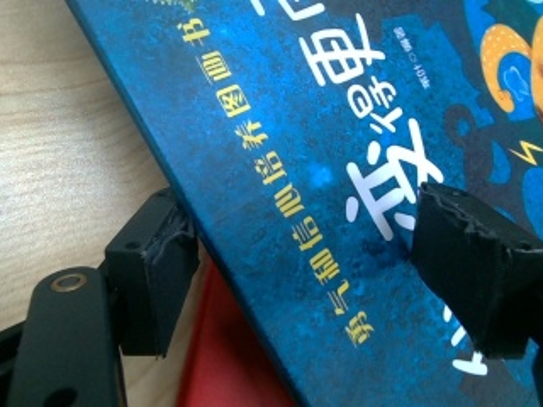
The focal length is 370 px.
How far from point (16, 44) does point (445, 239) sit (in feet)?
0.420

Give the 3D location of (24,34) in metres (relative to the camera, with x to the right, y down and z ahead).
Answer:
(-0.073, -0.050, 0.107)

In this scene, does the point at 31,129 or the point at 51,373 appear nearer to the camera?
the point at 51,373

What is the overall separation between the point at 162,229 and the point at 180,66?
0.038 meters

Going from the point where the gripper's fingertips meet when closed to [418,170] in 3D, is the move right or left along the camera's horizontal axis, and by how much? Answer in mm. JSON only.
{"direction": "right", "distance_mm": 36}

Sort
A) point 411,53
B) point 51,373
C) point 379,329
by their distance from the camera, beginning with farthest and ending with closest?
point 411,53, point 379,329, point 51,373

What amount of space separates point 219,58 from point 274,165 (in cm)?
2.9

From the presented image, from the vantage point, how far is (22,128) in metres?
0.103

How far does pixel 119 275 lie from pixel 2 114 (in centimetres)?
7.0

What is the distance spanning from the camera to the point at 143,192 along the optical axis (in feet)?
0.375

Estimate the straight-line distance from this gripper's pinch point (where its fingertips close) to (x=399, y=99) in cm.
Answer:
4.7

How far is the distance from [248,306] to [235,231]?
17mm

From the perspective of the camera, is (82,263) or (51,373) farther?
(82,263)

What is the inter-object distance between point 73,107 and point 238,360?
90mm

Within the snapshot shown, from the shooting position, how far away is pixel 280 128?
9.2cm

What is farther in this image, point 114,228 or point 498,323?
point 114,228

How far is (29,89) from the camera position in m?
0.105

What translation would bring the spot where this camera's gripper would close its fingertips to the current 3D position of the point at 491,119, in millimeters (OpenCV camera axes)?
(78, -35, 34)

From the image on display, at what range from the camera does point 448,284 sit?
8.3 centimetres

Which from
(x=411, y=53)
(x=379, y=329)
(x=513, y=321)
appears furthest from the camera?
(x=411, y=53)

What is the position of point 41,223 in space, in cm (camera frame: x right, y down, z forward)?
(-6.4, 0.5, 10.1)

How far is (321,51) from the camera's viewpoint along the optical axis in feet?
0.333

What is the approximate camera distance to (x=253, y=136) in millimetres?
89

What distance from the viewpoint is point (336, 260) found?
9.2 centimetres

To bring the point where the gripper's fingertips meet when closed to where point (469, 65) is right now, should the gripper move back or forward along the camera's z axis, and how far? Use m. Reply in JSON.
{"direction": "forward", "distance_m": 0.034}

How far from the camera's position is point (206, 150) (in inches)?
3.28

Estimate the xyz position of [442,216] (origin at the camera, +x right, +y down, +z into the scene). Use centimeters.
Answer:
(4.0, 0.3, 8.5)
